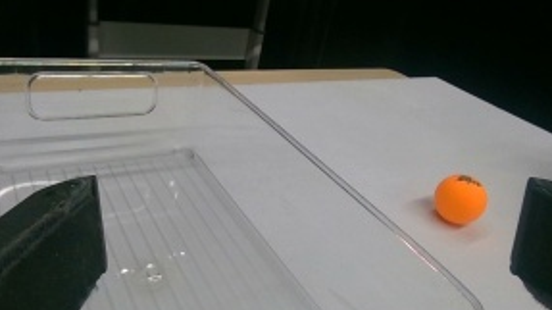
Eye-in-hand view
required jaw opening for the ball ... 4.3 centimetres
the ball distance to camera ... 32.7 centimetres
